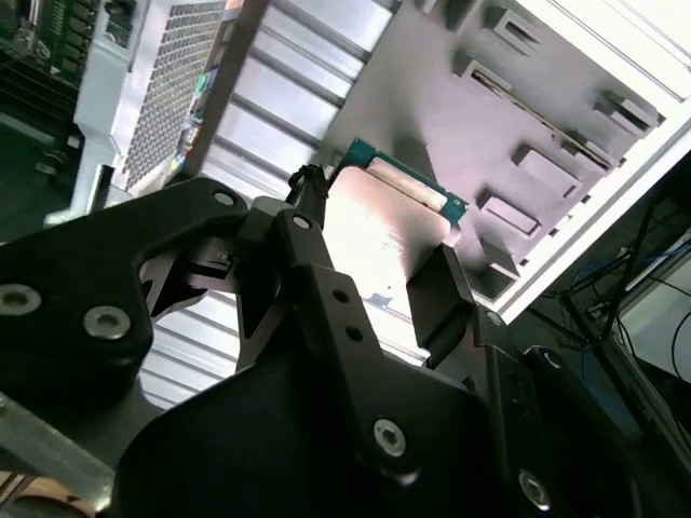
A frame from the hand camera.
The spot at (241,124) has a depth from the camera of 35.7 cm.
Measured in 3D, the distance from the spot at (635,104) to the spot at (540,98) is 6.7 cm.
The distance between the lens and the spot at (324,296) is 8.6 cm.
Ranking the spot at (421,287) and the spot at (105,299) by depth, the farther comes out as the spot at (421,287).
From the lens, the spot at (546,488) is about 7.0 cm away.
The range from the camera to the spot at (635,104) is 31.4 cm.
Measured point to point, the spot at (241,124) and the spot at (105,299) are 31.5 cm apart.
